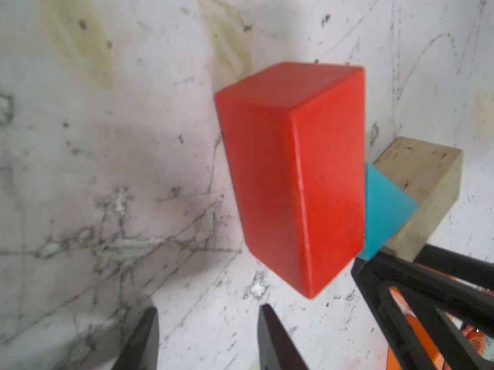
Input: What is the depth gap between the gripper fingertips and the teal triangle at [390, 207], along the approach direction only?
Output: 29 millimeters ahead.
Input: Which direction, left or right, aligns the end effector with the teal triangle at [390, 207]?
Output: That's right.
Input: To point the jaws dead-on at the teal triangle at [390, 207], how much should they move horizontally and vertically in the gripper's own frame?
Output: You'd move 67 millimeters right and 22 millimeters up.
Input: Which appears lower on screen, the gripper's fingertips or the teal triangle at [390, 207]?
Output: In the image, the gripper's fingertips appear lower than the teal triangle at [390, 207].
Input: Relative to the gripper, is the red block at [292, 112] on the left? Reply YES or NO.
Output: NO
